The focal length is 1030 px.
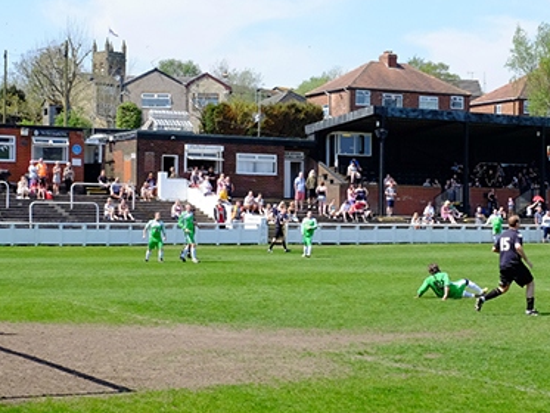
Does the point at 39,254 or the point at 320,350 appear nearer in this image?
the point at 320,350

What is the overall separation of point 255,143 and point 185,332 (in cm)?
4517

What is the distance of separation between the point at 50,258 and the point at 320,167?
28.3 metres

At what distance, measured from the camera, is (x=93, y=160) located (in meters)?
63.0

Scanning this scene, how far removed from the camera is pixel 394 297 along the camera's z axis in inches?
821

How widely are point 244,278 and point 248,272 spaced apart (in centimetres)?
207

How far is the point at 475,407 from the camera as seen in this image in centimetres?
955

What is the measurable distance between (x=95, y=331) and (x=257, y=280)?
995 centimetres

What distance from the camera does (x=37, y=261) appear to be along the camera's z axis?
1249 inches

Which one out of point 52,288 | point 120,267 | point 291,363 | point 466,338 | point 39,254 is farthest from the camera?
point 39,254

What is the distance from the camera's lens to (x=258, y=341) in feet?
46.7

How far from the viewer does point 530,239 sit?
170 ft

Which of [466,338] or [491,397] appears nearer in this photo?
[491,397]

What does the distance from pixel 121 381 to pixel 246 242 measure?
34.0 meters

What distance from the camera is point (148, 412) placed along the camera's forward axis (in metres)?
9.33

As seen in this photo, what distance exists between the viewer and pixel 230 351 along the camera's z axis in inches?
519

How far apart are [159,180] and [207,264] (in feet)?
74.9

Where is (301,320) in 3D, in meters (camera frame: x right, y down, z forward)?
(0.43, 1.86, 16.67)

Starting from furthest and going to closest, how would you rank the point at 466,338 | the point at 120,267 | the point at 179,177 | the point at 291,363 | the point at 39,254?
1. the point at 179,177
2. the point at 39,254
3. the point at 120,267
4. the point at 466,338
5. the point at 291,363

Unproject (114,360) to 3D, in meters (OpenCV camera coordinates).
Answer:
(-1.91, 1.84, 12.33)

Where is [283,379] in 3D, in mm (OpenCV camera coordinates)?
(95, 1880, 11115)

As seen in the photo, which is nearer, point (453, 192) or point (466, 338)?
point (466, 338)

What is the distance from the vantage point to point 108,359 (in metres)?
12.4
